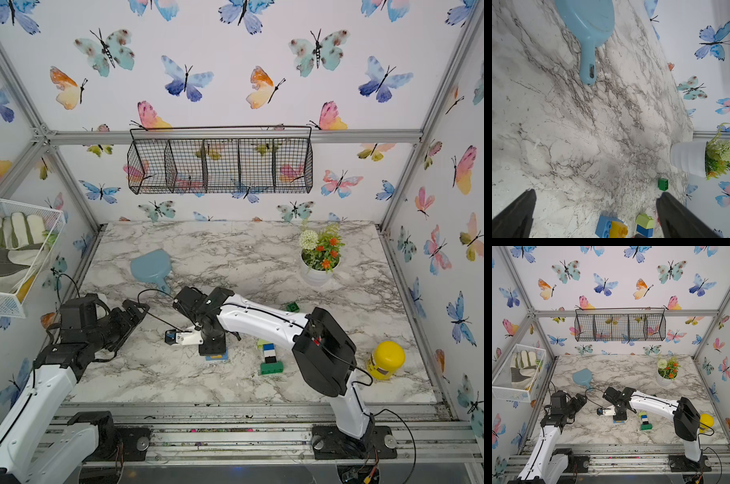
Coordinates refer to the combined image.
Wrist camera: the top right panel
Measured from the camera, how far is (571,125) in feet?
0.740

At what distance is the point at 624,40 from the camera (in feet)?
1.167

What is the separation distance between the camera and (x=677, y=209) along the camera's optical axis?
0.074 meters

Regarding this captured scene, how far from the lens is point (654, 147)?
47.3 cm

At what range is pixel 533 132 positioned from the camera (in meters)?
0.177

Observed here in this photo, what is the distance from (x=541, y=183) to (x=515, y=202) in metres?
0.126

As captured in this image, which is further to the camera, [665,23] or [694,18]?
[665,23]

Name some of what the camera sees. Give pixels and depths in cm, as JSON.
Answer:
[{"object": "green brick", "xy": [662, 184], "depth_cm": 47.7}]

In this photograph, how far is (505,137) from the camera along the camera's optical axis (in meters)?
0.151

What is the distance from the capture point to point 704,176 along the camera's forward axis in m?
0.506

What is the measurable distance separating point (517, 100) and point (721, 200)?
957mm

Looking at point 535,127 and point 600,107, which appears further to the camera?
point 600,107

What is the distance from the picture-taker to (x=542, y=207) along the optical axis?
18.3 centimetres

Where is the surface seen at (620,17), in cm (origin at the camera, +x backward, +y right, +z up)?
(-34.6, 2.2, 24.0)

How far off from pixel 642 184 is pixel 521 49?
0.413m

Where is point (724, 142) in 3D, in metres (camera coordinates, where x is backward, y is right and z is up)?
(-0.485, 0.369, -0.072)

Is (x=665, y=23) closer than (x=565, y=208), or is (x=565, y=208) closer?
(x=565, y=208)

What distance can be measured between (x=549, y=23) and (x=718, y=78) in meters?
0.636
